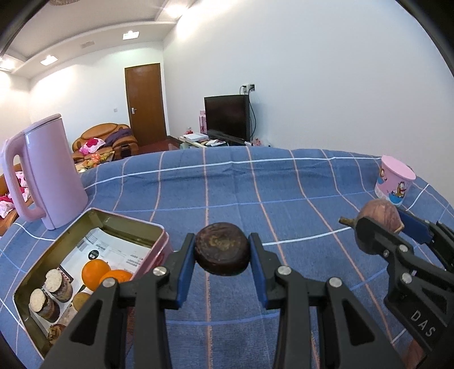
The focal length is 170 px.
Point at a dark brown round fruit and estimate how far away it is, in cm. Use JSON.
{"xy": [223, 250], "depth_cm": 10.0}
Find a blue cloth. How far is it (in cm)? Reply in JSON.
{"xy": [290, 197], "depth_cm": 29.2}
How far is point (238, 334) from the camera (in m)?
0.11
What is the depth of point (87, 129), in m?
2.82
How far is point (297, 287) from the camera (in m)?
0.06
